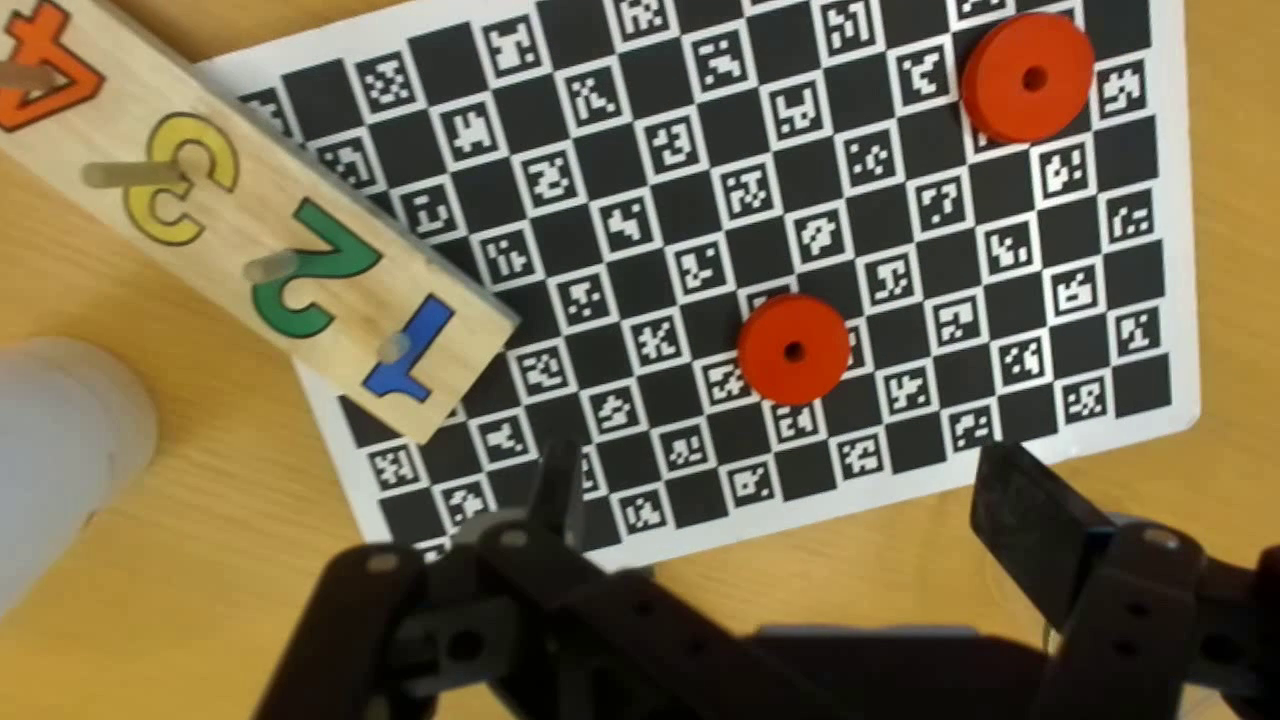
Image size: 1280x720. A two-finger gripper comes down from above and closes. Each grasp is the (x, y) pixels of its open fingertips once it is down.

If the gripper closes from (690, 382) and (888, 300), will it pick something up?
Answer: Yes

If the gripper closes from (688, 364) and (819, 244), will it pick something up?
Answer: No

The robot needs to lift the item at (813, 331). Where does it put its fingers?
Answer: [[726, 402], [856, 285]]

